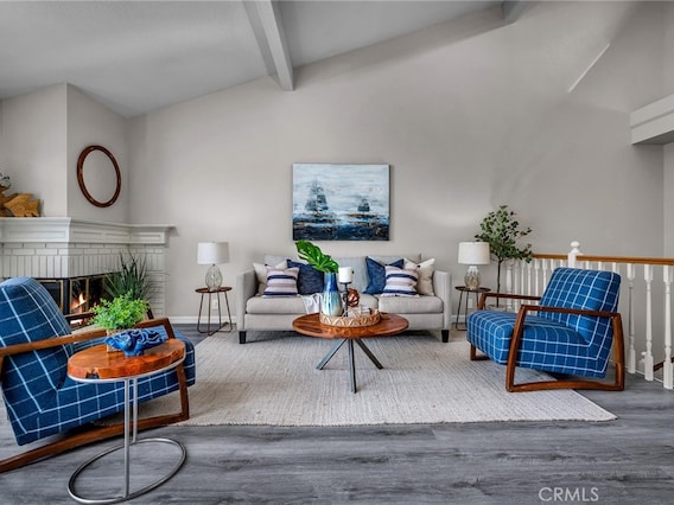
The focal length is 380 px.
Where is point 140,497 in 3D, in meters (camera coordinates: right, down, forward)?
(-0.78, 0.98, 1.53)

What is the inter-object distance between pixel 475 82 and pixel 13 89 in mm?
5069

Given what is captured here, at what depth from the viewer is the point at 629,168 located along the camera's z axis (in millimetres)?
4836

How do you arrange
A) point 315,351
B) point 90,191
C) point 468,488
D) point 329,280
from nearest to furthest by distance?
point 468,488 → point 329,280 → point 315,351 → point 90,191

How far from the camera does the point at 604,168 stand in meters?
4.83

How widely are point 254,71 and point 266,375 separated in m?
3.62

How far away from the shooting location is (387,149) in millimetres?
4847

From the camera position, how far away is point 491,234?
4.64m

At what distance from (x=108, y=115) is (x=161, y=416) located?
3.89 meters

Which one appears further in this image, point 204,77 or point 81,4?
point 204,77

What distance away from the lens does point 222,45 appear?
3.94 metres

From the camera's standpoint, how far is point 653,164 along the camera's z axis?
4.85 meters

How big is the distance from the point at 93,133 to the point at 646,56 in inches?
272

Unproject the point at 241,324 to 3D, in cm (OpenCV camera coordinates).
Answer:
(-96, 73, 384)

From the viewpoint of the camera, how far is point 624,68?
4.83 meters

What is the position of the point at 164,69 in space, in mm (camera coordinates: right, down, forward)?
(-1836, -1955, 4081)

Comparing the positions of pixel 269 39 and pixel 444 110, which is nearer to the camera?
pixel 269 39

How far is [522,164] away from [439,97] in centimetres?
139

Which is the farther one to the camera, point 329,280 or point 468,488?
point 329,280

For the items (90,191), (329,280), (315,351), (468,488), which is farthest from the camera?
(90,191)

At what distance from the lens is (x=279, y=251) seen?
485cm

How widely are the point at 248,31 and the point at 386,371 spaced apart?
348cm

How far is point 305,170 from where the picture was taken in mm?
4791
